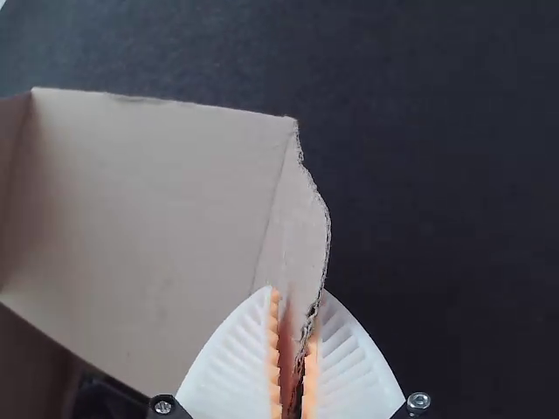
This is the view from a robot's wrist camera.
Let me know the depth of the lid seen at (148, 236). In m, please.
Estimated at 0.196 m.

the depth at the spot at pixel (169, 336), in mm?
It's about 186 mm away.

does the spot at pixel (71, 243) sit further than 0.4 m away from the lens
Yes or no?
no

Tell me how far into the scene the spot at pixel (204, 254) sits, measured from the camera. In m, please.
Looks like 0.186 m.

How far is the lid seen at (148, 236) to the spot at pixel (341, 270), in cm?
Roughly 12.1 cm in a straight line.

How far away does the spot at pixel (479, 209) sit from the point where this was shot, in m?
Approximately 0.260 m.

